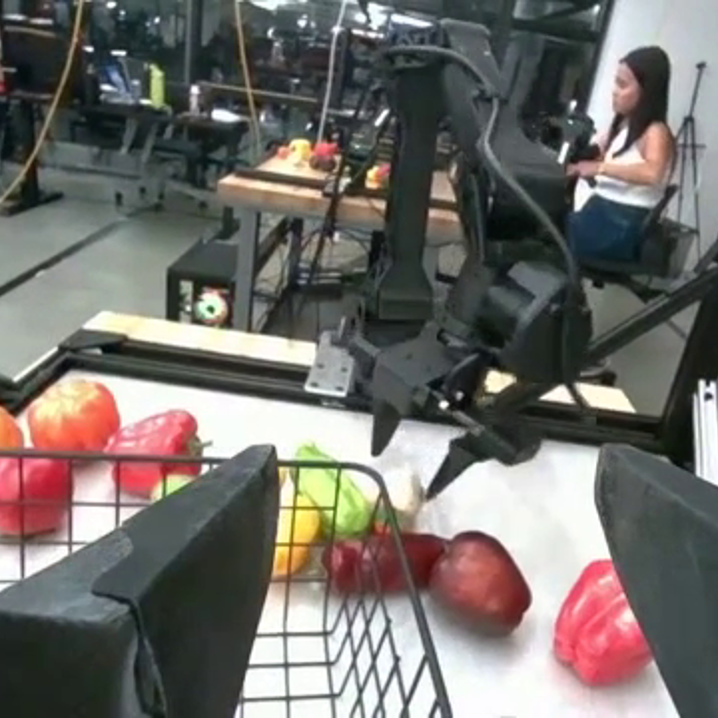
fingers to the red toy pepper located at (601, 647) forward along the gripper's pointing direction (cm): 24.8
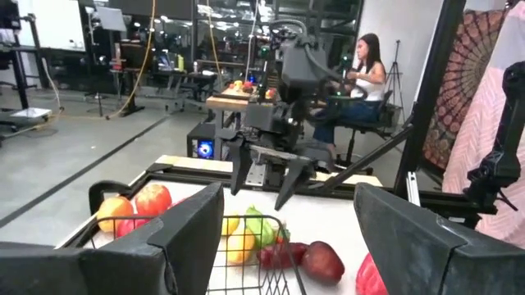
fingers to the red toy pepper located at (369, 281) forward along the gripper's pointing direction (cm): 23.9
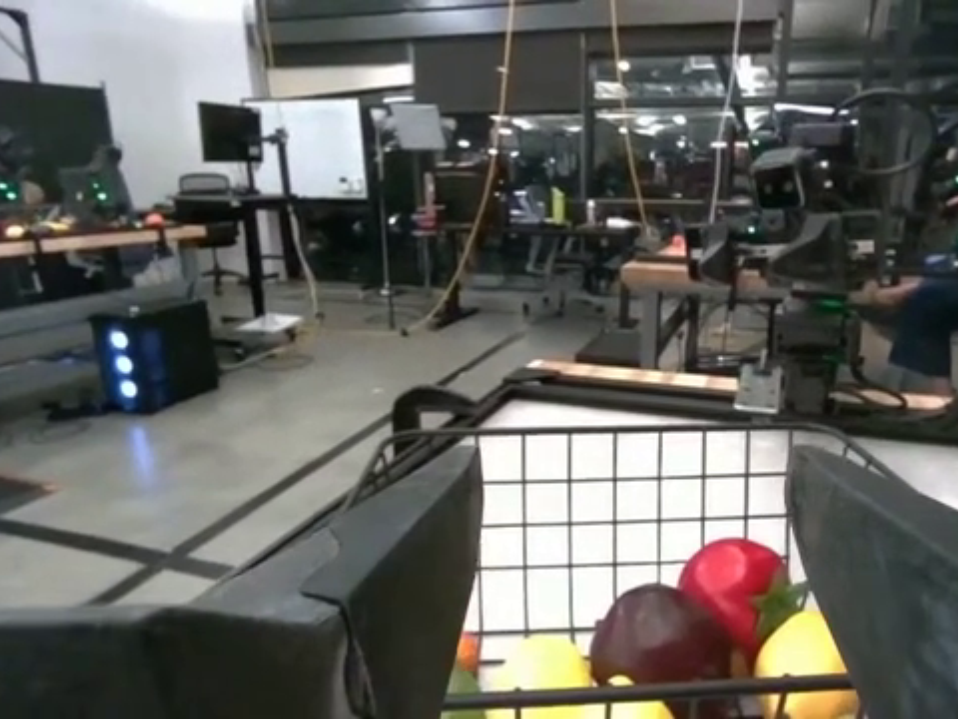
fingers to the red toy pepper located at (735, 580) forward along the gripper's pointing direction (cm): 20.1
